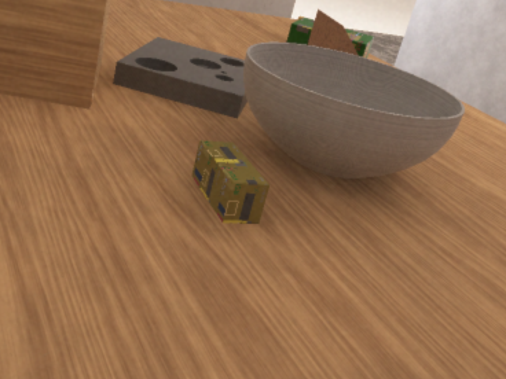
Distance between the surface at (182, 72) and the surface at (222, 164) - 265mm
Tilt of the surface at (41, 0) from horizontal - 90°
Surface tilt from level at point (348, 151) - 59°
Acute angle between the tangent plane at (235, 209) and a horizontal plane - 90°
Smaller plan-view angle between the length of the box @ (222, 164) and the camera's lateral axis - 67°
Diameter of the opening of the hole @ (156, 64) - 50mm
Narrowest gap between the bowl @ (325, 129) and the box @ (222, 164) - 51mm
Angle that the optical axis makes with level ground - 24°
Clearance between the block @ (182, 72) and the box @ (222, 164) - 167mm
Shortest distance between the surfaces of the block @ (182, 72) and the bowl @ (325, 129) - 26mm
